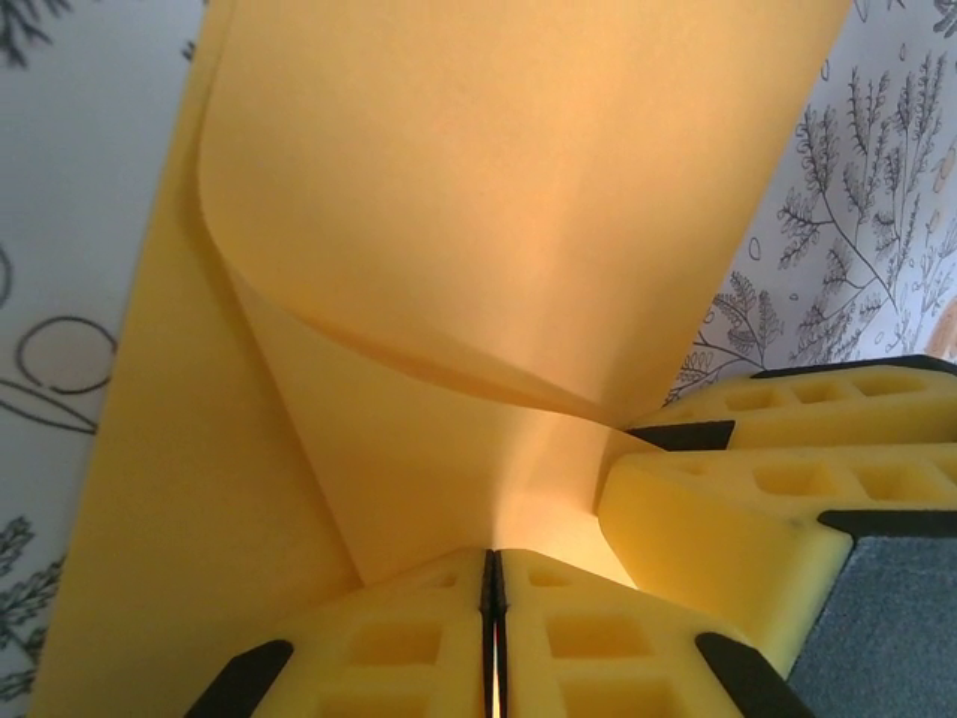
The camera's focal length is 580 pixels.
To point directly at the orange paper at (509, 195), which way does the arm need to shift in the wrist camera view, upward or downward?
A) up B) down
A
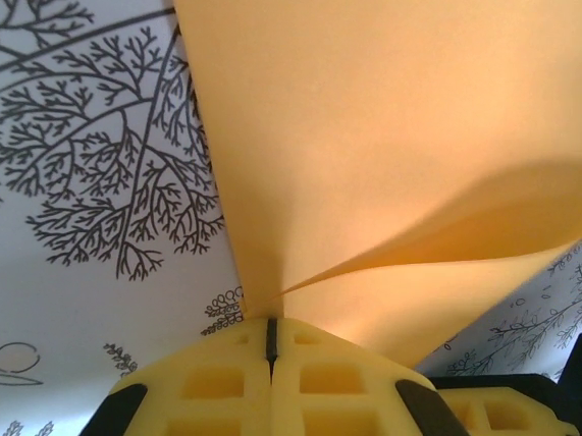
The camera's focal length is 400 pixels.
To point directly at the sheet at (372, 120), which way does the arm need to shift in the wrist camera view, upward or downward?
A) down B) up
B
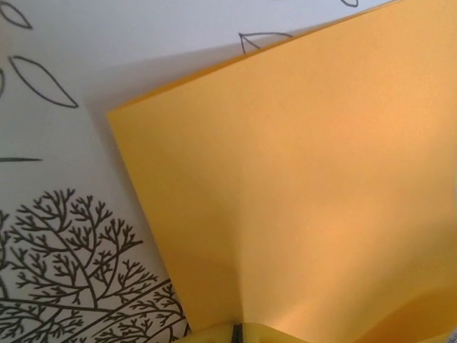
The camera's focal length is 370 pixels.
To point directly at the sheet at (302, 166), which way does the arm need to shift in the wrist camera view, upward or downward?
A) down B) up
B
